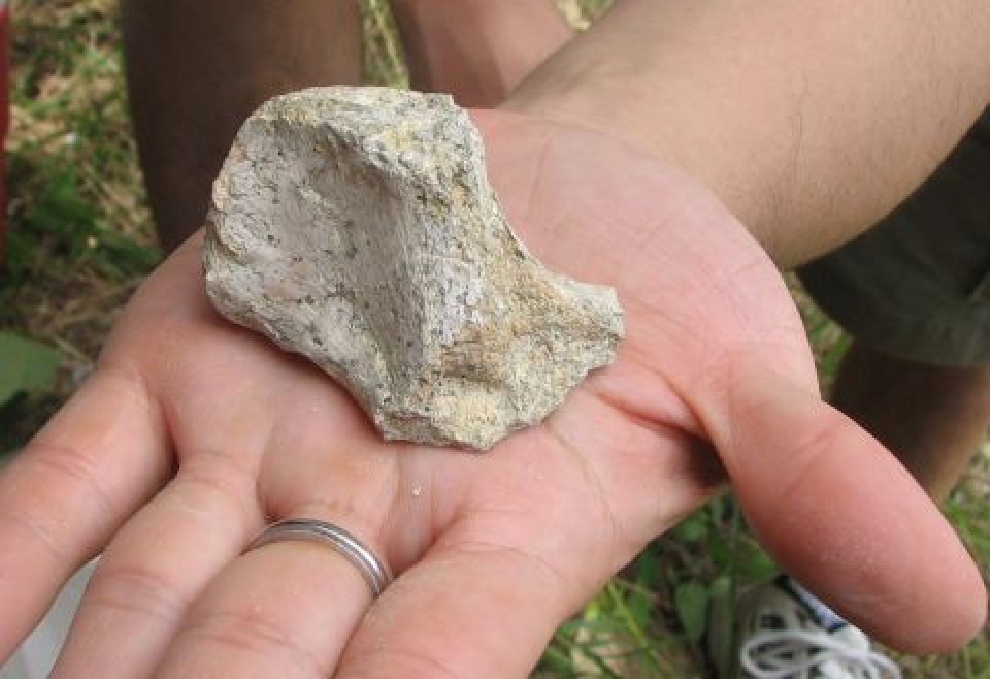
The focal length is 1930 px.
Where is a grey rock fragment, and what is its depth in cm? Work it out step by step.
Position in the image: (399, 265)
Endpoints: (238, 137), (559, 401)
Apparent size = √((559 - 238)² + (401 - 137)²) = 416 px
True size ≈ 7.1 cm
Depth = focal length × true size / apparent size = 1930 × 7.1 / 416 = 32.9 cm
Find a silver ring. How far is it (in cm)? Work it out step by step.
Position in the image: (333, 541)
Endpoints: (271, 525), (390, 572)
Apparent size = √((390 - 271)² + (572 - 525)²) = 128 px
True size ≈ 2.0 cm
Depth = focal length × true size / apparent size = 1930 × 2.0 / 128 = 30.2 cm
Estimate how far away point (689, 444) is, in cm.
32.4
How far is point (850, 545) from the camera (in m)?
0.292
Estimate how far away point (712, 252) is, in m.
0.330
